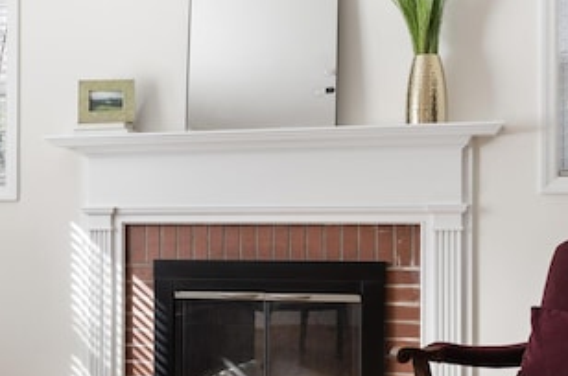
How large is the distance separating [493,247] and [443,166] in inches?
15.3

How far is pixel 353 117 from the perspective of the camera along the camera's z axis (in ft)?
14.0

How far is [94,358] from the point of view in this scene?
4384 mm

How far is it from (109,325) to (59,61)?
1.28 m

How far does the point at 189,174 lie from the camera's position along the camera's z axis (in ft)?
14.2

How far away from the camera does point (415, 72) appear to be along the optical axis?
160 inches

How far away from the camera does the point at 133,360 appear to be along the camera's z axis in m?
4.37

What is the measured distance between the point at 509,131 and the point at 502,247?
0.47 m

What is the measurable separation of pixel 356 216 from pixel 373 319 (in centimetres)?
44

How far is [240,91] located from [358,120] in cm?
53

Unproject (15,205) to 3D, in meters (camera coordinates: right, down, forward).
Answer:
(-1.29, 0.08, 4.56)

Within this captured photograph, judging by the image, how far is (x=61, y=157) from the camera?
4525mm

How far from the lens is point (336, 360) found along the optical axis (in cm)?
420

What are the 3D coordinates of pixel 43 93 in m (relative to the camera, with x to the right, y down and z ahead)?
(-1.15, -0.46, 4.58)

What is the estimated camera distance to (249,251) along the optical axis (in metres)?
4.29

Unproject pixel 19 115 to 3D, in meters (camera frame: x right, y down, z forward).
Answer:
(-1.27, -0.35, 4.59)

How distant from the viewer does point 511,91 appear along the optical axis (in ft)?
13.6

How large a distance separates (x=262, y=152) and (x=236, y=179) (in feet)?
0.54
